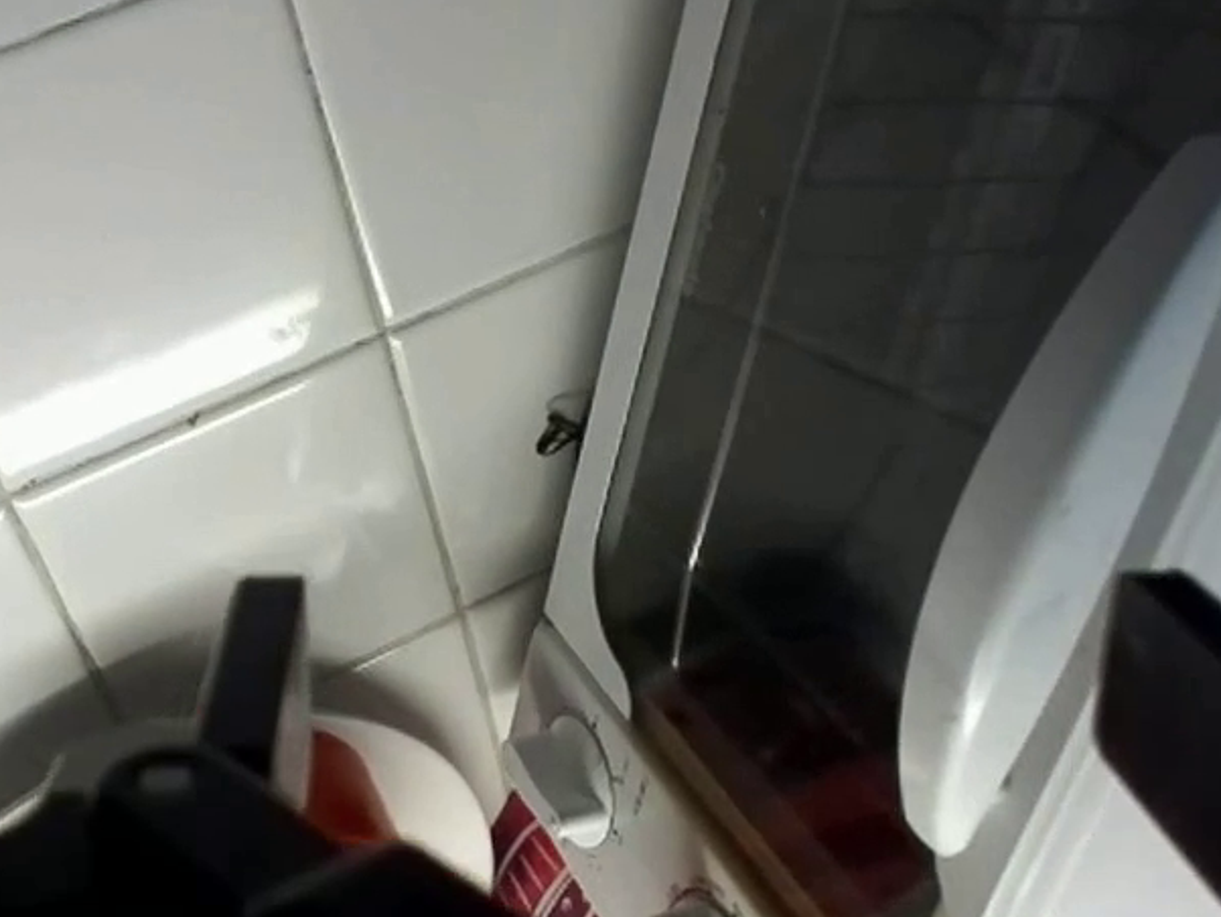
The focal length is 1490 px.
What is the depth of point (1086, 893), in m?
0.30
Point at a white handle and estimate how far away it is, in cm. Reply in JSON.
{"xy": [1078, 441], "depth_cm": 24.1}
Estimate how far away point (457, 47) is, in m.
0.38
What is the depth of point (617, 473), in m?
0.43
